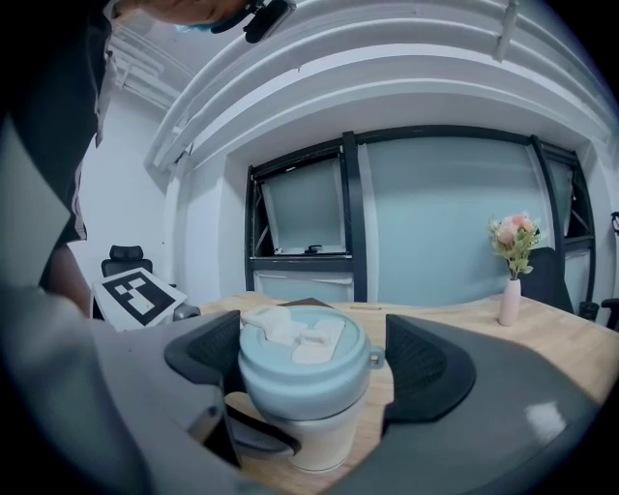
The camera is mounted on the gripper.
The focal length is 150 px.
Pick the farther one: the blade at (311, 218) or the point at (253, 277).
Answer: I can't tell, because I don't see any blade.
Point to a pale blue lid.
Answer: (299, 354)
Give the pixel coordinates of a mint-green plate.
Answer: There isn't a mint-green plate in this view.
